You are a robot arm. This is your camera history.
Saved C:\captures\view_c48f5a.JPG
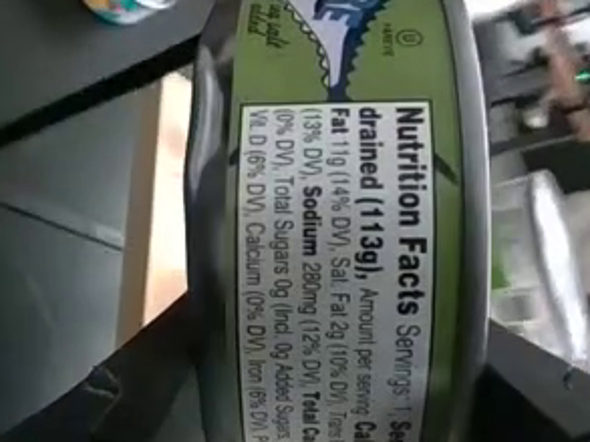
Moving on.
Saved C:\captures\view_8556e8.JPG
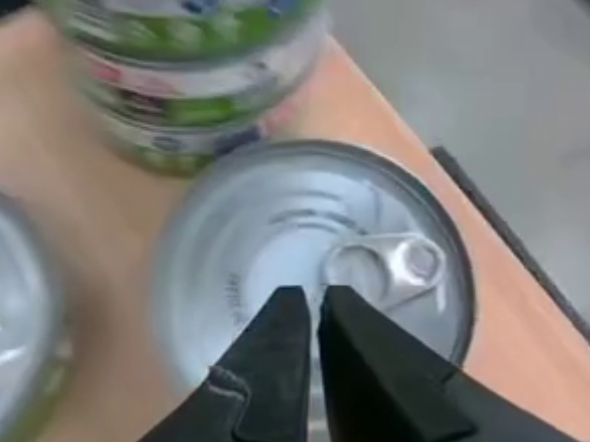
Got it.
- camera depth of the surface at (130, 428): 18.5 cm
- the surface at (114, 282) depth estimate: 20.1 cm
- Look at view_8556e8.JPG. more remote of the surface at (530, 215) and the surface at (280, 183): the surface at (530, 215)
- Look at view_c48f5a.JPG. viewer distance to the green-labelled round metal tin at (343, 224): 7.3 cm
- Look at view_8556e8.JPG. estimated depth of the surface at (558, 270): 116.4 cm
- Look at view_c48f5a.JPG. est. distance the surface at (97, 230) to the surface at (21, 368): 9.5 cm
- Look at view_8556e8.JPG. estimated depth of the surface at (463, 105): 128.7 cm
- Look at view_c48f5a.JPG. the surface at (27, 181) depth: 34.8 cm
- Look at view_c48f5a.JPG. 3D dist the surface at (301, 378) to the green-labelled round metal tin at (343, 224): 2.0 cm
